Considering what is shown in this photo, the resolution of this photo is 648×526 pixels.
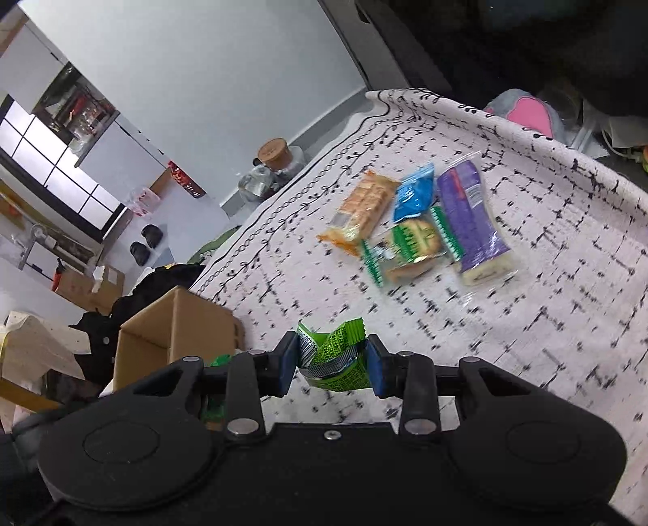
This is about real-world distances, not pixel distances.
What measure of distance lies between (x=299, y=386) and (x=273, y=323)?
8.0 centimetres

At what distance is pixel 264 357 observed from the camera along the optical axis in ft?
0.320

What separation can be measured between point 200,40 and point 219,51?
0.097m

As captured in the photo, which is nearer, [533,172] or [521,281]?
[521,281]

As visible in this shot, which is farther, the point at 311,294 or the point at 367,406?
the point at 311,294

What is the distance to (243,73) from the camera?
101.8cm

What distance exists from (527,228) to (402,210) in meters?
0.119

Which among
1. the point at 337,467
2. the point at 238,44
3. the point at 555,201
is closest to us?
the point at 337,467

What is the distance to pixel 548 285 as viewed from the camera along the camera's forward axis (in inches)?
7.59

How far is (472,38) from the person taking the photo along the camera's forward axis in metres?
0.224

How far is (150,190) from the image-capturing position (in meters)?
1.977

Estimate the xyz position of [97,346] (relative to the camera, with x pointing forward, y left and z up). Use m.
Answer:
(1.062, 1.109, -0.381)

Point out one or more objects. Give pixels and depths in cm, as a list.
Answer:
- blue packet [415, 196]: 26.9 cm
- orange cracker pack [365, 211]: 29.2 cm
- box [174, 328]: 24.8 cm
- small bright-green wrapper [334, 360]: 12.8 cm
- purple packet [472, 221]: 23.1 cm
- green biscuit pack [409, 247]: 25.0 cm

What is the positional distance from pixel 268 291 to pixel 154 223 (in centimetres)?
199.0

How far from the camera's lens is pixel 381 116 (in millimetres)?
402

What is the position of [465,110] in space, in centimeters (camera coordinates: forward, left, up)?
(25.7, -13.4, 15.7)

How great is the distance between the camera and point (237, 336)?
0.317 meters

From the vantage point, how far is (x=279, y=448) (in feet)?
0.166
